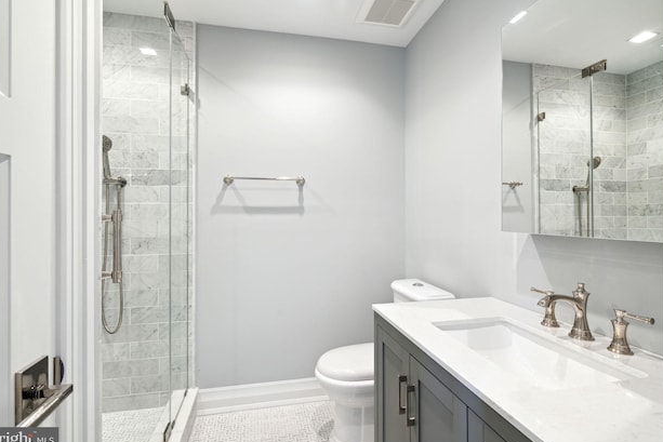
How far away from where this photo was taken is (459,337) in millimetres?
1298

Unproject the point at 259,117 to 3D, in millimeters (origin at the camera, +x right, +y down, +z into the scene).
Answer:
(-487, -697, 2298)

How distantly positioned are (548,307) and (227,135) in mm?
1984

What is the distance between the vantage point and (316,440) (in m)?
1.91

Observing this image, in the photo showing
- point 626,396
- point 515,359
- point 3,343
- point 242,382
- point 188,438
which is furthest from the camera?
point 242,382

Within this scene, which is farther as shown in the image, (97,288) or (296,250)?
(296,250)

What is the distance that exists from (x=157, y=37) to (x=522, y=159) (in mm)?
1759

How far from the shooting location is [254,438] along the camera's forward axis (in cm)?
193

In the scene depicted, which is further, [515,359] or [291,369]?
[291,369]

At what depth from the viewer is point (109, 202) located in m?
1.36

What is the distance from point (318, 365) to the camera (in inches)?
72.8

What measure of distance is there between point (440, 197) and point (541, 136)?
31.5 inches

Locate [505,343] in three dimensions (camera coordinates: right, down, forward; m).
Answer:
(0.66, 0.46, 1.30)

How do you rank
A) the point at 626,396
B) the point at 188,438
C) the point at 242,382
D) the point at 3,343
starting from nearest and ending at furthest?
the point at 3,343 < the point at 626,396 < the point at 188,438 < the point at 242,382

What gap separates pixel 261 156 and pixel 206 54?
2.38 ft

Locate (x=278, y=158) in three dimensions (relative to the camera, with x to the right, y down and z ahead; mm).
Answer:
(-361, -426, 2328)

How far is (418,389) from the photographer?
111 cm

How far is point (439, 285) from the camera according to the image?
2.07 metres

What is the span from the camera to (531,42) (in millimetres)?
1348

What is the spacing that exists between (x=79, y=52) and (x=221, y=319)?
1784 mm

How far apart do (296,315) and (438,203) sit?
1.19m

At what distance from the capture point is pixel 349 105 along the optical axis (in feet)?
7.97

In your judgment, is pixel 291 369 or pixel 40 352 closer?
pixel 40 352
